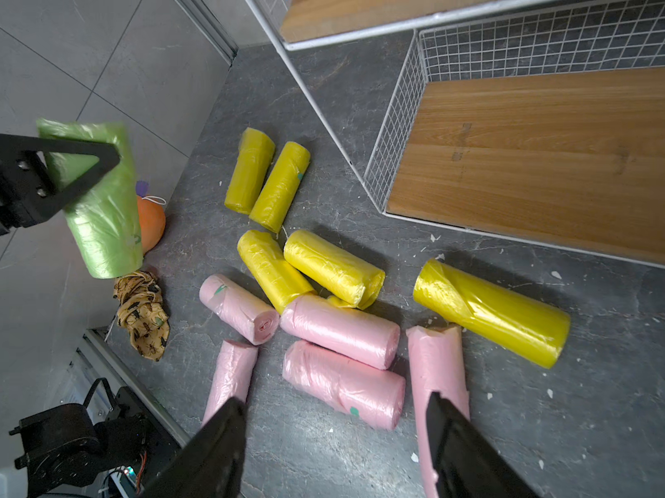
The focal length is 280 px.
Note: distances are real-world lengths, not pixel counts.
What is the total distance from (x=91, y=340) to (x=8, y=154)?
1.811ft

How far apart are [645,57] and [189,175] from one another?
2.411 ft

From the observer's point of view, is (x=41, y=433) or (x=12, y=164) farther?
(x=41, y=433)

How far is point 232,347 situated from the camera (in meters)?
0.381

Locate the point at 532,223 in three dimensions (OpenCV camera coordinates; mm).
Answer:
(209, -25, 286)

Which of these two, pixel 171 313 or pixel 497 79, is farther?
pixel 171 313

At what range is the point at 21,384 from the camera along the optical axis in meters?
0.580

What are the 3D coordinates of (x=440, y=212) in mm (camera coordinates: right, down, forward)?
(131, -42, 334)

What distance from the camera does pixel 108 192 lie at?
26.8 cm

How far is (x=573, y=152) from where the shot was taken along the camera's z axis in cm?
28.6

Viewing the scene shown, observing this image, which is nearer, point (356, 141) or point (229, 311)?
point (229, 311)

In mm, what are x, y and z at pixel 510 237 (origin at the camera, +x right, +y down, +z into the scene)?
(194, -12, 297)

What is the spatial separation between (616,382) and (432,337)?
0.153m

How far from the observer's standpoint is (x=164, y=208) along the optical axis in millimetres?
641

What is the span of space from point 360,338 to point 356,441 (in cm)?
11.5

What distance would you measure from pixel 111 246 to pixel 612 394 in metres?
0.472

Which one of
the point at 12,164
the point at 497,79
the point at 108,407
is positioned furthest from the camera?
the point at 108,407

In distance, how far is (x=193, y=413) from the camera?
0.436 m

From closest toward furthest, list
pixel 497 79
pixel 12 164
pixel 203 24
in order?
pixel 12 164, pixel 497 79, pixel 203 24

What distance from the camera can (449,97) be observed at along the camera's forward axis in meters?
0.373

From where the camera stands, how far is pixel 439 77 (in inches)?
15.59

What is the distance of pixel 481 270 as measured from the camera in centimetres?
30.6

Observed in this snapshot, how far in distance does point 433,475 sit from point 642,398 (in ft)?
0.599
